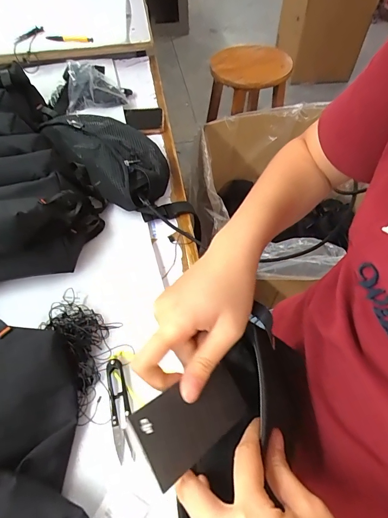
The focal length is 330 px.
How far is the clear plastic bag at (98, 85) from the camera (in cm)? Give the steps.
Opposite edges: (68, 95), (126, 95)
True span ~ 11.7 cm
Span in the image = 126 - 68 = 58 px
Distance from the camera = focal length * true span / span in the image = 330 * 11.7 / 58 = 66.6 cm
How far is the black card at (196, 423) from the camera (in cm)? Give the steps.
Opposite edges: (145, 456), (239, 389)
True span ~ 8.1 cm
Span in the image = sqrt((239 - 145)**2 + (456 - 389)**2) = 115 px
Distance from the camera = focal length * true span / span in the image = 330 * 8.1 / 115 = 23.2 cm
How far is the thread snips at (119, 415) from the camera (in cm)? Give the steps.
Opposite edges: (112, 357), (123, 461)
True span ~ 11.3 cm
Span in the image = sqrt((123 - 112)**2 + (461 - 357)**2) = 105 px
Distance from the camera = focal length * true span / span in the image = 330 * 11.3 / 105 = 35.5 cm
